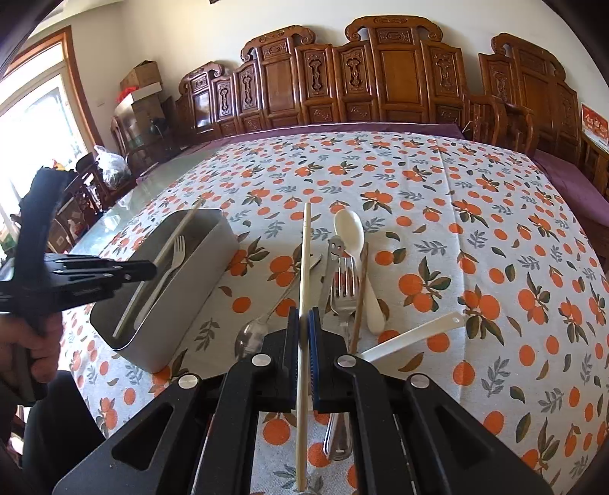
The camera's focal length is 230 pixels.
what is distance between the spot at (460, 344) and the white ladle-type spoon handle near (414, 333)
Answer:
5.3 centimeters
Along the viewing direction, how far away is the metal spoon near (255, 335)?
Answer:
20.4 centimeters
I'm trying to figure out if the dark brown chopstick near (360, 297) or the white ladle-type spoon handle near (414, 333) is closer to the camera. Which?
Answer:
the white ladle-type spoon handle
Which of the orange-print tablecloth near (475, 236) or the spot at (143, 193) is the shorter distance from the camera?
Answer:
the orange-print tablecloth near (475, 236)
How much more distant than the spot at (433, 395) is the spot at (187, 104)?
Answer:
140.8 centimeters
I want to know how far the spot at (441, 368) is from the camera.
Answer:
14.5 centimeters
